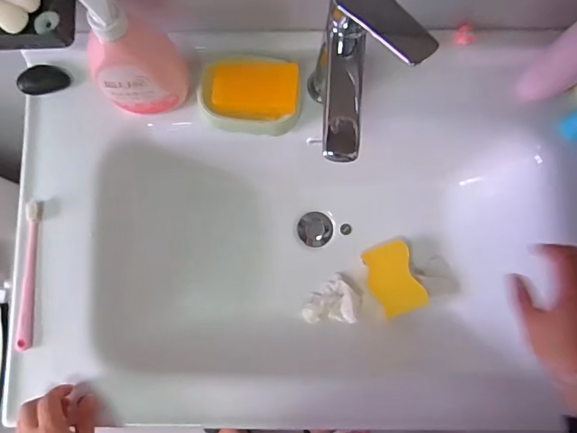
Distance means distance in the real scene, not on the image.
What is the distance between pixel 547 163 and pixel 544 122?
0.055 metres

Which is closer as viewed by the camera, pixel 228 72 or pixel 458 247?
pixel 228 72

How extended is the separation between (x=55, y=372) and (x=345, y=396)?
1.358ft

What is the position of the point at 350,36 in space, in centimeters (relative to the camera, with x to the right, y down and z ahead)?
(6.1, -18.0, 45.9)

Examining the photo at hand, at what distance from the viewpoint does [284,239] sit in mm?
711

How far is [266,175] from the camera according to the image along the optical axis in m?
0.685

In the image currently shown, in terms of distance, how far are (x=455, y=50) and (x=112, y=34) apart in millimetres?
424

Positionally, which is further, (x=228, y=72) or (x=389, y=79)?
(x=389, y=79)

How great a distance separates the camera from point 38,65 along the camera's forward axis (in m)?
0.575

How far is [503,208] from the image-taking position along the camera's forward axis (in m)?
0.656

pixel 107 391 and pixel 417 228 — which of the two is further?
pixel 417 228

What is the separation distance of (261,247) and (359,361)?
236mm

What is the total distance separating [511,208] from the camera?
2.135ft

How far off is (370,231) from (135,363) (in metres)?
0.412

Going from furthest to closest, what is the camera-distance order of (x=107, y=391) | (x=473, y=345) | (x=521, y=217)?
(x=521, y=217)
(x=473, y=345)
(x=107, y=391)

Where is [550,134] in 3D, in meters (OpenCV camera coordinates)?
(0.340, -0.104, 0.600)

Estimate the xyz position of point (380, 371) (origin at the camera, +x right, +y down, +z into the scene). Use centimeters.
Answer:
(13.8, 23.5, 64.5)

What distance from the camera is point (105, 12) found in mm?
380

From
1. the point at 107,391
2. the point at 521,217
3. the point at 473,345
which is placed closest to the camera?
the point at 107,391

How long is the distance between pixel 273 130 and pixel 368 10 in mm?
193

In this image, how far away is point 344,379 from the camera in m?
0.657

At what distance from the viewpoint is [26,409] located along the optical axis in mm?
448

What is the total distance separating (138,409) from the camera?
51.4cm
